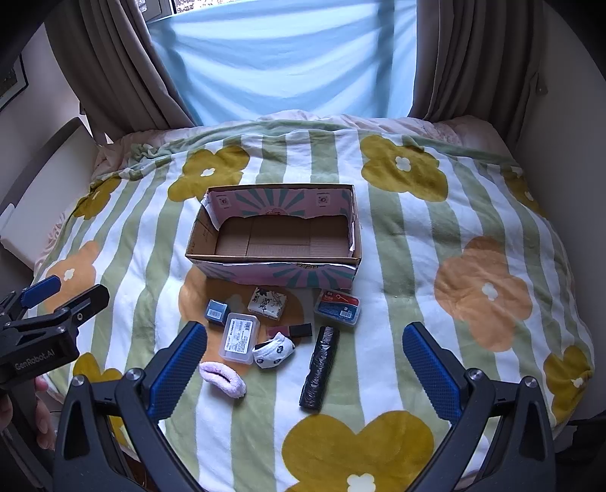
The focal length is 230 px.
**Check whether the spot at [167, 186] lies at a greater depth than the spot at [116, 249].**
yes

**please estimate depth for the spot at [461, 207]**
0.454 m

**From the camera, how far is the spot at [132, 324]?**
0.392 m

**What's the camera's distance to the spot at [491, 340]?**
0.317 m

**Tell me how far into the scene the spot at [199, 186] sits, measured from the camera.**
0.580 m

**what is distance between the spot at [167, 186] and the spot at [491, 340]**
0.921 m

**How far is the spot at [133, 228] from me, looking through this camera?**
0.534 m

